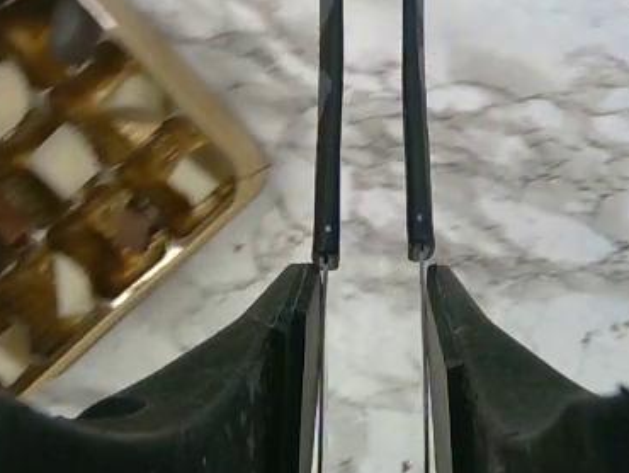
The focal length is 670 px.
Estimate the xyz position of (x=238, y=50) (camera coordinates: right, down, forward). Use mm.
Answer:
(-38, -95, 341)

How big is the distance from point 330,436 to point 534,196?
0.565 ft

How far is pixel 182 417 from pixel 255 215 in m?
0.29

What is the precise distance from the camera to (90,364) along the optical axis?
1.255 ft

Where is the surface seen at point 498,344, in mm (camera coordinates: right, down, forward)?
(27, 16, 95)

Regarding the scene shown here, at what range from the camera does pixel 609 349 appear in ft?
1.15

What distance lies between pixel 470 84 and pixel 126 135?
16.9 cm

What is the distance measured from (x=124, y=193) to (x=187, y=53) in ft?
0.26

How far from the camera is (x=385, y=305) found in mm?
359

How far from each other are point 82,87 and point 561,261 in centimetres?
25.2

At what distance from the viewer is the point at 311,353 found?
0.13 meters

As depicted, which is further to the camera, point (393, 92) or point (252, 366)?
point (393, 92)

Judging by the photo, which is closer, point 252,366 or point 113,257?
point 252,366

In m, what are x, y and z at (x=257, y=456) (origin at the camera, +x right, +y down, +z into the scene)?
(-0.007, 0.029, 0.090)

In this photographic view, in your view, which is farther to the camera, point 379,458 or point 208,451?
point 379,458

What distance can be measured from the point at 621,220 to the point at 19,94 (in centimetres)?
30.7

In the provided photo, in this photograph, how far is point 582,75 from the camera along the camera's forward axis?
1.062ft

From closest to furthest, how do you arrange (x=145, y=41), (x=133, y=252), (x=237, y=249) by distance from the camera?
(x=145, y=41) → (x=133, y=252) → (x=237, y=249)

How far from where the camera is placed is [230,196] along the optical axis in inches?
12.34

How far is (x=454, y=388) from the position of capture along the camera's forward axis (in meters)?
0.08

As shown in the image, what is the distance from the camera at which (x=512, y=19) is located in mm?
322

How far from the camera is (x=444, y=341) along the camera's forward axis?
0.10 m

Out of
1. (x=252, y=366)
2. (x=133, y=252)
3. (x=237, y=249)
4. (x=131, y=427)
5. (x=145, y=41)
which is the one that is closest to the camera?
(x=131, y=427)
